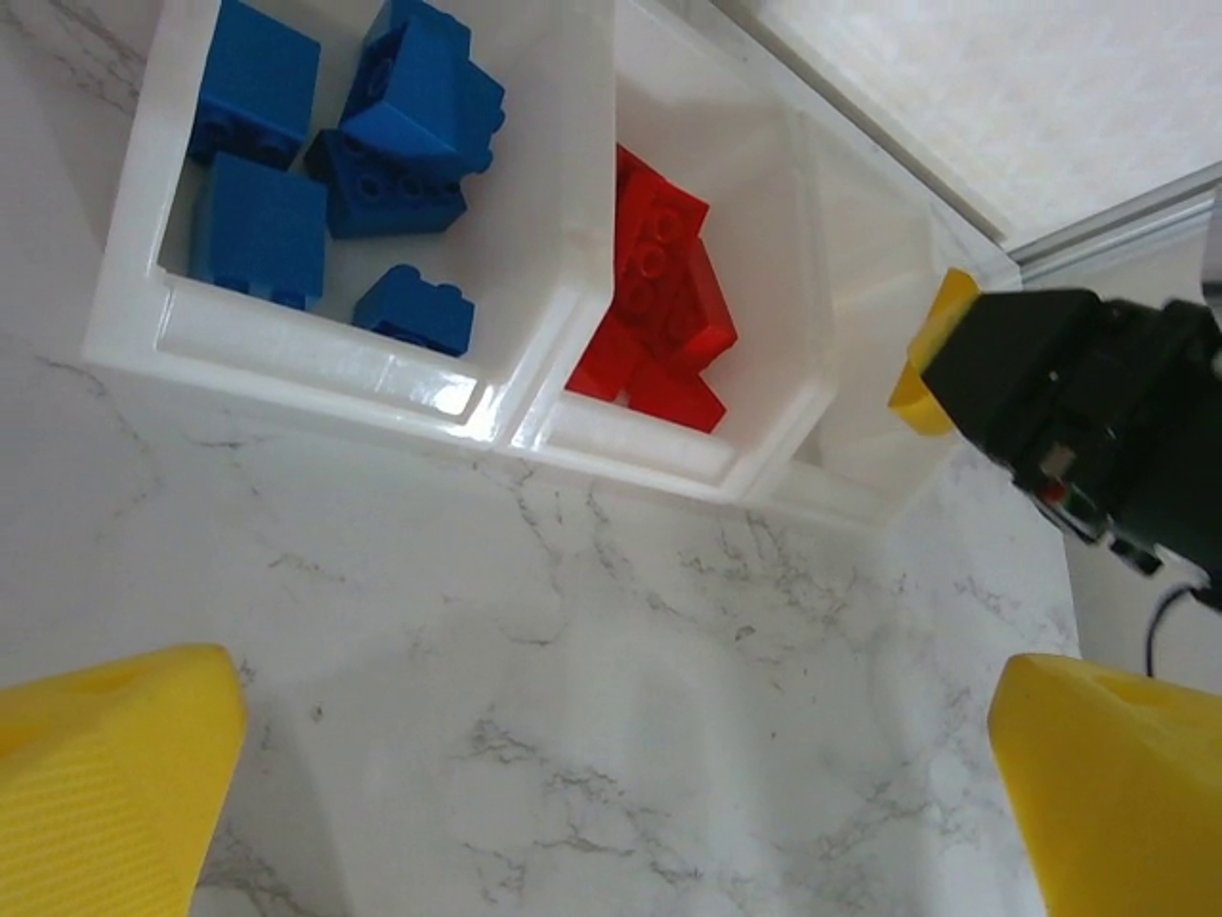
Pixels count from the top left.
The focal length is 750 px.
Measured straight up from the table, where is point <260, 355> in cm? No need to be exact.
4 cm.
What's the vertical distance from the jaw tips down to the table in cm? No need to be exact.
17 cm.
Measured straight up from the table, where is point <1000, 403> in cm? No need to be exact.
15 cm.
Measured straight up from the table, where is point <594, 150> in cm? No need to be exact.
8 cm.
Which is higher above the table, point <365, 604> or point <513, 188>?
Point <513, 188>.
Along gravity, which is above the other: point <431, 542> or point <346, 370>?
Point <346, 370>.
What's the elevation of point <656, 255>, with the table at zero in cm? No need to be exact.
4 cm.
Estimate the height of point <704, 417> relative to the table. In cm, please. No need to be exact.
3 cm.
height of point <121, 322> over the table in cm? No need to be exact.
4 cm.
